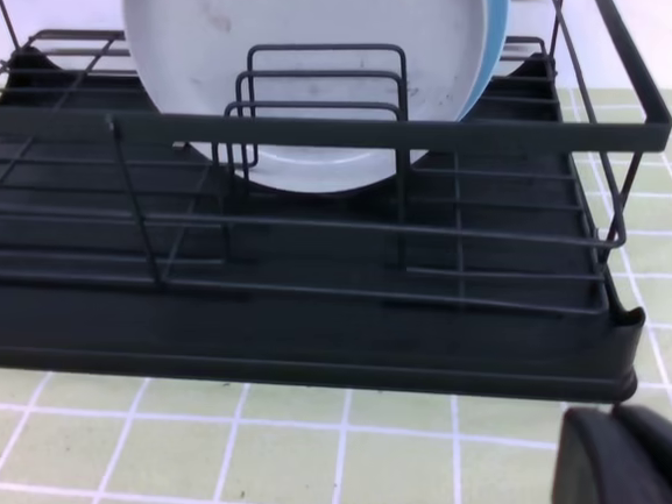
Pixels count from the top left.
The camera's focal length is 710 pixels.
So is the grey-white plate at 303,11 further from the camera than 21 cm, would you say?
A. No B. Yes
B.
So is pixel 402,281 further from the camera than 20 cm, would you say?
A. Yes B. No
A.
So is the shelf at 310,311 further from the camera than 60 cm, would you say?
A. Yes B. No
B.
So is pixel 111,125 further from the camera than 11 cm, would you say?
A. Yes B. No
A.
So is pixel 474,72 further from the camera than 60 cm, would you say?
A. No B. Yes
A.
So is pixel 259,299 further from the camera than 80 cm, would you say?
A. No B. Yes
A.
